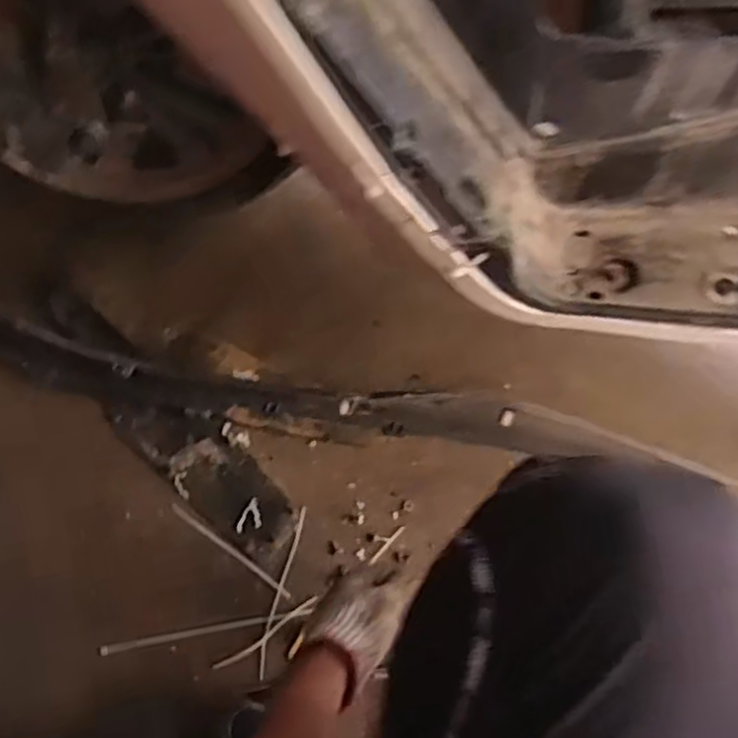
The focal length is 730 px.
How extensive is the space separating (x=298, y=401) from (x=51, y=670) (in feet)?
1.312

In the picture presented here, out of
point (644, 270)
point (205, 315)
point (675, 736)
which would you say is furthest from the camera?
point (205, 315)

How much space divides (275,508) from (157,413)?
178mm

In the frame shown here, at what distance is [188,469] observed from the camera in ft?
2.586

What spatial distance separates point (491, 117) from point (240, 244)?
0.417 meters

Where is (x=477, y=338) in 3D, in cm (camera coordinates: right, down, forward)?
(12.1, -2.7, 93.2)

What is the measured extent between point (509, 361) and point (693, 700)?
0.630 m

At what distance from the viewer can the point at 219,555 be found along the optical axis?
74.3cm

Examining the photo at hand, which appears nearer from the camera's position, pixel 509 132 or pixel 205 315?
pixel 509 132

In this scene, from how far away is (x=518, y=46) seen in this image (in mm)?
561

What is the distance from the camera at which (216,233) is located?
0.925 m

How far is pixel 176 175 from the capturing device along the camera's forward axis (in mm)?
920

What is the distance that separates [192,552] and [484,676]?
47.9cm

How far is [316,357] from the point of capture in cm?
92.2

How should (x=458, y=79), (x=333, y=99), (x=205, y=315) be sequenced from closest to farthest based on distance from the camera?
(x=333, y=99)
(x=458, y=79)
(x=205, y=315)

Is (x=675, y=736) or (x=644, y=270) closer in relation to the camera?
(x=675, y=736)

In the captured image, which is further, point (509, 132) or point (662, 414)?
point (662, 414)

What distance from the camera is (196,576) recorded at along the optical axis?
2.397 ft

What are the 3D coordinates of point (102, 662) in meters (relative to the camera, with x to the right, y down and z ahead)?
(-0.268, 0.294, 0.665)

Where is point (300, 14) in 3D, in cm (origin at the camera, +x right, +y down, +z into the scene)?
(-4.2, -18.3, 43.5)

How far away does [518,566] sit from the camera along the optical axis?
35.0 cm

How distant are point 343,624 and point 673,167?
41.9cm

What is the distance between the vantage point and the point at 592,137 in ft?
2.012
